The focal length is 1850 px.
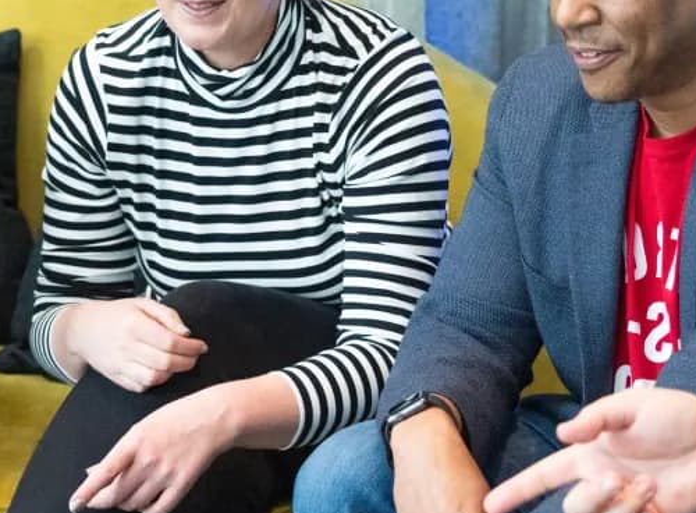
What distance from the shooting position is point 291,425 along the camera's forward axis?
5.95 ft

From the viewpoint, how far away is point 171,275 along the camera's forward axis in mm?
2075

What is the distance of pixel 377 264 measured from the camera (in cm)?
193

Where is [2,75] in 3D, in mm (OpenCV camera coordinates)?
(-460, -240, 2447)

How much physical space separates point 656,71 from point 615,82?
1.4 inches

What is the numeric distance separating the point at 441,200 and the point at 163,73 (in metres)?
0.34

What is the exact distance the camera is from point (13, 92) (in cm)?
245

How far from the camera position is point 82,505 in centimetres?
168

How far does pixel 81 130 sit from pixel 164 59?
123 millimetres

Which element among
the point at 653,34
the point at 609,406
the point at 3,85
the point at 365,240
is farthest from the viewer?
the point at 3,85

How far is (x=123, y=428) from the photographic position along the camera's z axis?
1.78m

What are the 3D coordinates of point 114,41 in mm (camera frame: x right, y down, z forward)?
(-264, -244, 2090)

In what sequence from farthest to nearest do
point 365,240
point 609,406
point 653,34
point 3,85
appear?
1. point 3,85
2. point 365,240
3. point 653,34
4. point 609,406

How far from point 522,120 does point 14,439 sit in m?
0.71

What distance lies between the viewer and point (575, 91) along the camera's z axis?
1772mm

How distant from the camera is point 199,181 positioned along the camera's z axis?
6.70 feet

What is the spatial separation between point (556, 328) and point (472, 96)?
64cm

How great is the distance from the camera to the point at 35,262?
7.83 feet

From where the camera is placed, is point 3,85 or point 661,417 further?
point 3,85

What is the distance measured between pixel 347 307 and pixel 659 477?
0.78 metres

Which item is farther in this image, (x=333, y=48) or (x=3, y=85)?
(x=3, y=85)

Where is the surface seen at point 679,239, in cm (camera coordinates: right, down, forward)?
(30, -2, 169)

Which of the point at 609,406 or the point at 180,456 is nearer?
the point at 609,406
